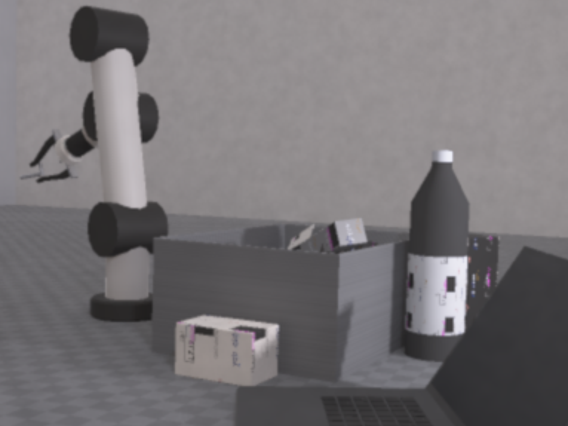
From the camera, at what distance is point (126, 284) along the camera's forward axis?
147.0cm

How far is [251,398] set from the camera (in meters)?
0.969

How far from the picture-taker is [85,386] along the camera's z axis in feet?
3.425

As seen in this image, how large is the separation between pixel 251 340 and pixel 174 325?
0.199 m

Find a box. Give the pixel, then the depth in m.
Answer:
(227, 351), 1.072 m

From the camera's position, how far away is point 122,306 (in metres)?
1.445

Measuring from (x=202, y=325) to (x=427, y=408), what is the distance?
0.318 metres

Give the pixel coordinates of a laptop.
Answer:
(463, 413)

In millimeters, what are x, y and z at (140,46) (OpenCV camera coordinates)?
(-261, -301, 1522)

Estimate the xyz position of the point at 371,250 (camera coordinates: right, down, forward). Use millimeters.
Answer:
(124, 53, 1178)

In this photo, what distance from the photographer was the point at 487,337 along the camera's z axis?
37.54 inches

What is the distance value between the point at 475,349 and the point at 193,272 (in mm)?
427

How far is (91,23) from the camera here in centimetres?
147.3

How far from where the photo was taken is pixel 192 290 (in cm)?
119.7

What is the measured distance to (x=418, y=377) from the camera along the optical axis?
3.708 feet

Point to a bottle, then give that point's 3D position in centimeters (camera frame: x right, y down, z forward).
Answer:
(436, 263), at (22.4, 7.4, 121.6)

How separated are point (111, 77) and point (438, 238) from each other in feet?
2.153
